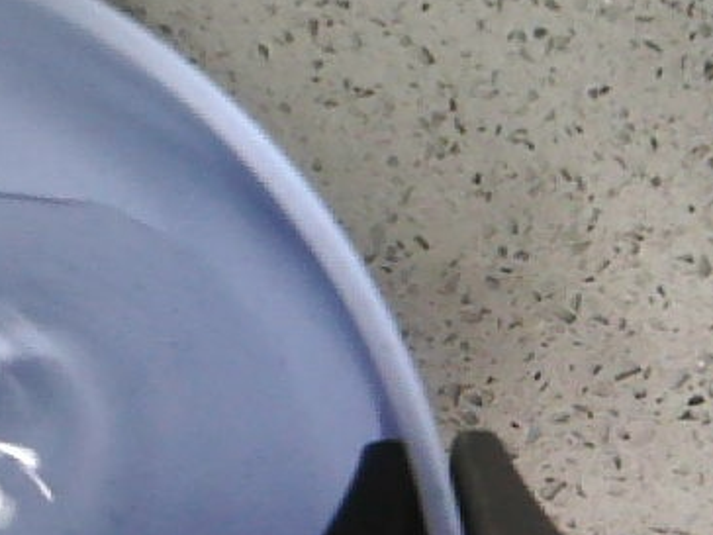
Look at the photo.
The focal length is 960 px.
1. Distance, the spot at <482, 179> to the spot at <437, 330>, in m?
About 0.027 m, straight-line.
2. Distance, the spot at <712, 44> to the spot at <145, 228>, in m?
About 0.101 m, straight-line.
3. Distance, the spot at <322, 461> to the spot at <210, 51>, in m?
About 0.075 m, straight-line.
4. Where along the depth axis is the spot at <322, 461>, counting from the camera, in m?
About 0.147 m.
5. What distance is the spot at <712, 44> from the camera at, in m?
Somewhere near 0.164 m.
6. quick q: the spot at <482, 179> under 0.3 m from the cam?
Yes.
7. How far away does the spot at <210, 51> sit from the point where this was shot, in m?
Estimated at 0.172 m.
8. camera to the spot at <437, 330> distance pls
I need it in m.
The camera is 0.165 m from the spot at <437, 330>.
